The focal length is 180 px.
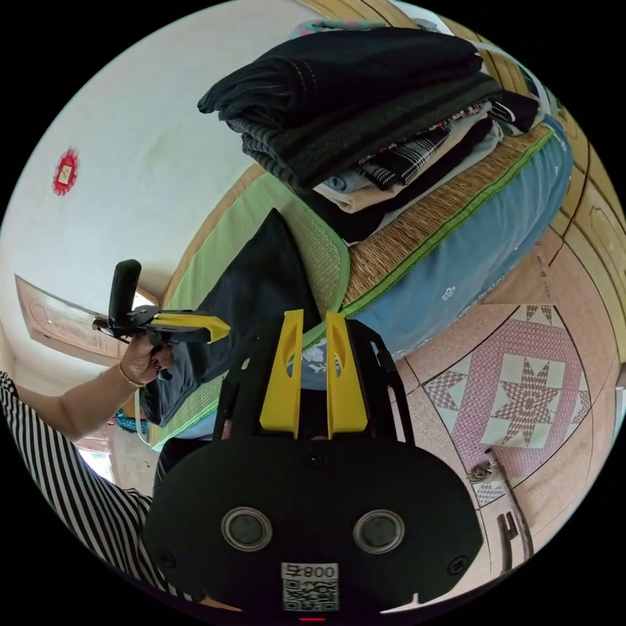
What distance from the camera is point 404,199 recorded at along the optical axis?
0.543 ft

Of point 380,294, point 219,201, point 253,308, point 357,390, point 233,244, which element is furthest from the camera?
point 219,201

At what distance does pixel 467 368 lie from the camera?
0.485m

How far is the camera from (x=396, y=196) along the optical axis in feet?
0.537

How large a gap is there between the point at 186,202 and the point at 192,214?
8.2 cm

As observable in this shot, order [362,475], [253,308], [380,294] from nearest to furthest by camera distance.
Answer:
[362,475] → [380,294] → [253,308]

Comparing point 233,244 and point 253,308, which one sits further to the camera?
point 233,244

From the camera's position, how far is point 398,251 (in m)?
0.184

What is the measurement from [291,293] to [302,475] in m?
0.236

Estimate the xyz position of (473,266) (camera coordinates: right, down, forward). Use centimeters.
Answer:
(21.4, -7.3, 18.3)

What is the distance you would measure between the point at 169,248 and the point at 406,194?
1285mm

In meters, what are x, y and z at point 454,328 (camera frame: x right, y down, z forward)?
(0.503, 0.030, 0.544)

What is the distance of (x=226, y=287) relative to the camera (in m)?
0.387

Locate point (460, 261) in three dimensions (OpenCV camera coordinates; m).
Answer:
(0.179, -0.072, 0.175)

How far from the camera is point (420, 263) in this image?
0.169 m

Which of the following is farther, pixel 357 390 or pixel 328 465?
pixel 357 390

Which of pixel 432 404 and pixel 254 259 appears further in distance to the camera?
pixel 432 404

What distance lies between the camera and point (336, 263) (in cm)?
22.7

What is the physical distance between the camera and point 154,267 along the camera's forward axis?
92.2cm

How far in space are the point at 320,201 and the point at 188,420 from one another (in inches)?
23.03

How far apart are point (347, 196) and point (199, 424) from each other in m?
0.552

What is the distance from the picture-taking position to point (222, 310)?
37.4 centimetres

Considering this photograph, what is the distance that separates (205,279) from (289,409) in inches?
25.31
